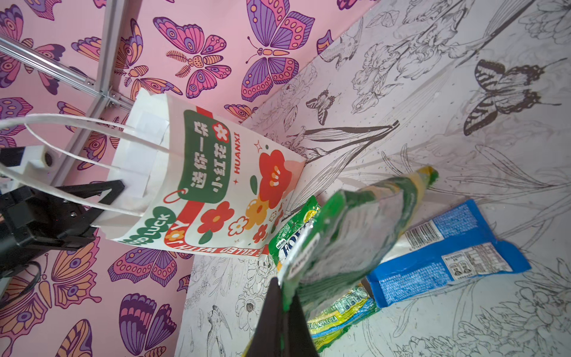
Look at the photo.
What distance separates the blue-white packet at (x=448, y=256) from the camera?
197 millimetres.

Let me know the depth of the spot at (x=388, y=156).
287 millimetres.

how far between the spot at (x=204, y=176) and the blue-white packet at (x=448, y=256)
252 millimetres.

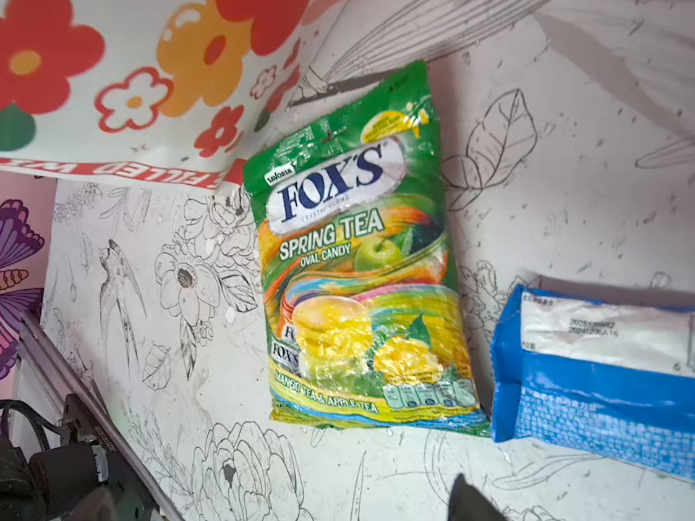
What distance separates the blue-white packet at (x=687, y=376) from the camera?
163 millimetres.

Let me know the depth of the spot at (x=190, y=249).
345 millimetres.

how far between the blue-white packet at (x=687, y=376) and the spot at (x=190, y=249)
314 millimetres.

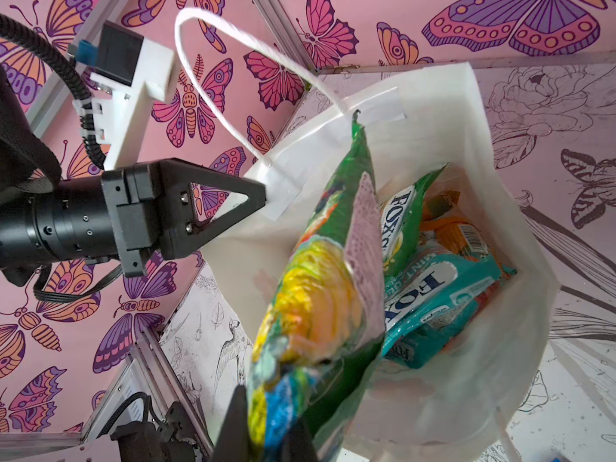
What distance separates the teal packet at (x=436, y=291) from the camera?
233 millimetres.

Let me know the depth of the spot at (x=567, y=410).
312 millimetres.

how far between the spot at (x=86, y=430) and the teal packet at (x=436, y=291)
830 millimetres.

